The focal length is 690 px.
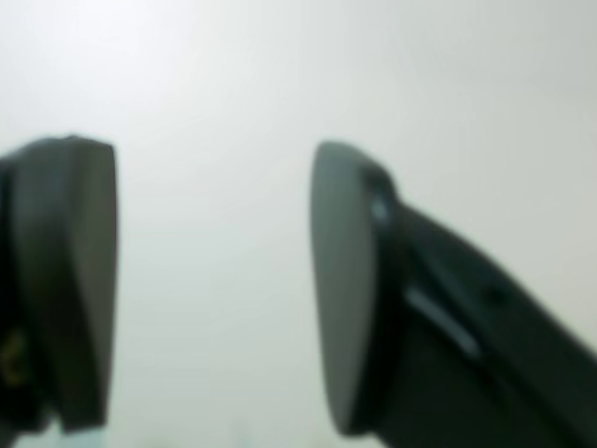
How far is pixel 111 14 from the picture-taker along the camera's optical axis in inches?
7.47

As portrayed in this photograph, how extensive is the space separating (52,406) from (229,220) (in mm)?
96

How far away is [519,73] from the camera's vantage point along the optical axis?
207 mm

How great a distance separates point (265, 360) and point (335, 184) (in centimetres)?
8.1

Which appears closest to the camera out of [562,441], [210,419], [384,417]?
[562,441]

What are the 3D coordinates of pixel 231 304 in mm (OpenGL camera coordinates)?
(-18, -21, -175)

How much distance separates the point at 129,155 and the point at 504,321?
127 mm

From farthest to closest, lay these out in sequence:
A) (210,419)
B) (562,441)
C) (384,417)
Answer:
(210,419) > (384,417) > (562,441)

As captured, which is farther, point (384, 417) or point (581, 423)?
point (384, 417)

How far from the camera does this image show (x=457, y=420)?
0.254ft

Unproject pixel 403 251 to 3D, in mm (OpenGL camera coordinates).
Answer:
(12, -3, -86)

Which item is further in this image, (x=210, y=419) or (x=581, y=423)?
(x=210, y=419)

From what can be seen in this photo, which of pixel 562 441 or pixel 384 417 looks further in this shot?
pixel 384 417

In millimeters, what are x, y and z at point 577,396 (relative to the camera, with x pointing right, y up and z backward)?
(25, -16, -66)

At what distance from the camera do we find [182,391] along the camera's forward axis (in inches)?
6.56

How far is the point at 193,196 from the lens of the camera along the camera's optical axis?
18.0cm

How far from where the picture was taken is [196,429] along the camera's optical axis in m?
0.17

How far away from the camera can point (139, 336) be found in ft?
0.55

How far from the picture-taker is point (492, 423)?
0.07 metres

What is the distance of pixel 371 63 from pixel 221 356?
0.301ft

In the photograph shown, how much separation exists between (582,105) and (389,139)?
0.06 m

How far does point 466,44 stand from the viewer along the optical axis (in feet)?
0.68

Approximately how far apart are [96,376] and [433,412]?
0.04m
